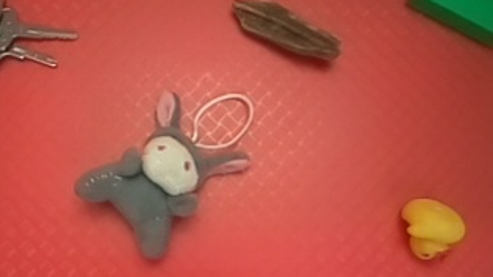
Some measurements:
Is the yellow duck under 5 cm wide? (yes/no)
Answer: yes
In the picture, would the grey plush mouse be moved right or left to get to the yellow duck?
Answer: right
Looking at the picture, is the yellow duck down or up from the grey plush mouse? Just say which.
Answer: down
